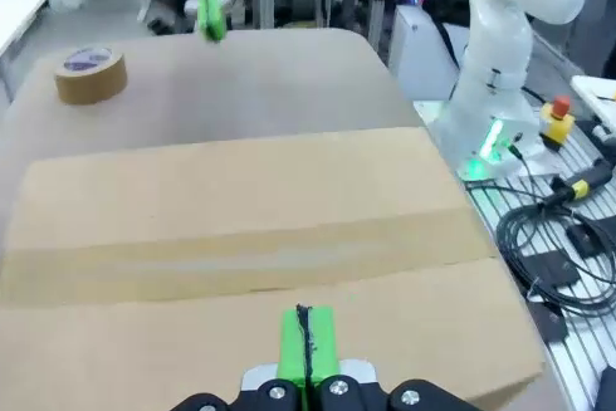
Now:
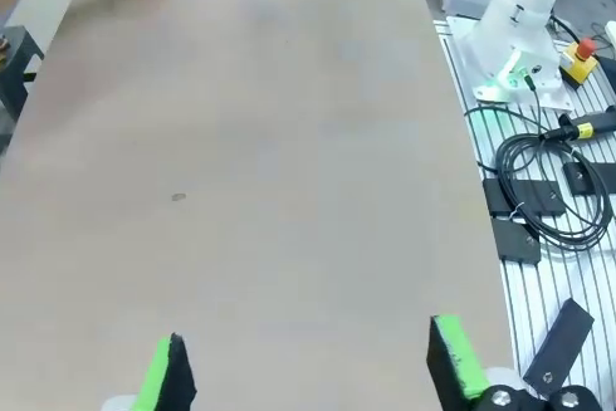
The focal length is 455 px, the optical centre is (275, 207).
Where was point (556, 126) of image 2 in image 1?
[549, 192]
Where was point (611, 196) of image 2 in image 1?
out of view
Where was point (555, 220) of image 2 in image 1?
[571, 289]
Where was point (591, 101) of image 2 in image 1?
[575, 159]
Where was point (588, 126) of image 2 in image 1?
[583, 183]
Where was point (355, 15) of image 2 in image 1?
[324, 103]
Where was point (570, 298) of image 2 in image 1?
[606, 366]
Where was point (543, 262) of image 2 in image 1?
[571, 336]
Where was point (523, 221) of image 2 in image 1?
[540, 299]
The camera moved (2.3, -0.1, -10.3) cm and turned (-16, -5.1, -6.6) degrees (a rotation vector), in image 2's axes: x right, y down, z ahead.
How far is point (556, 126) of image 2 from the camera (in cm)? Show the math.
Same point in image 1: (549, 192)
Lens distortion: too large to triangulate
Depth ≈ 74.8 cm
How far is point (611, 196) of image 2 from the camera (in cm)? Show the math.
Same point in image 1: out of view, so can't triangulate
Depth ≈ 67.3 cm
